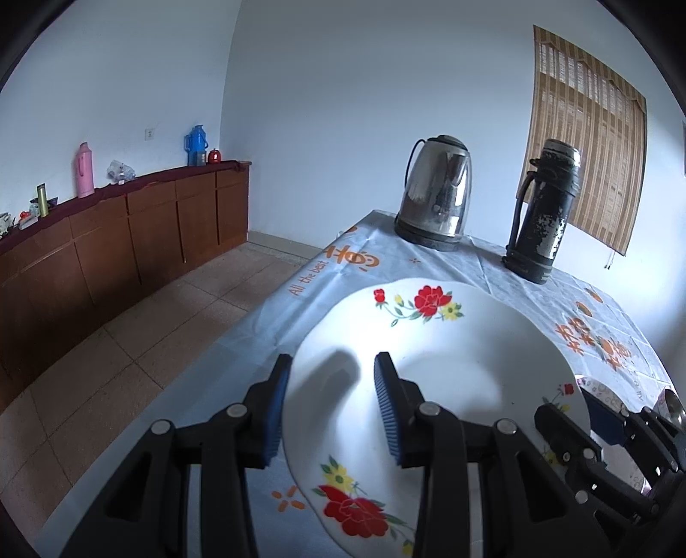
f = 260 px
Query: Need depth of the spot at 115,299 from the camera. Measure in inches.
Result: 48.8
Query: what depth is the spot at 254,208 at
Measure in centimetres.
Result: 226.1
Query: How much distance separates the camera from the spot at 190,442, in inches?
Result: 2.5
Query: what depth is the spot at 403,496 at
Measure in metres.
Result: 0.089
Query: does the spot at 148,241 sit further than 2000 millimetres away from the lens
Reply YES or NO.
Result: NO.
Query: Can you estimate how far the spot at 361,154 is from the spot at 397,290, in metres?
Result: 1.827
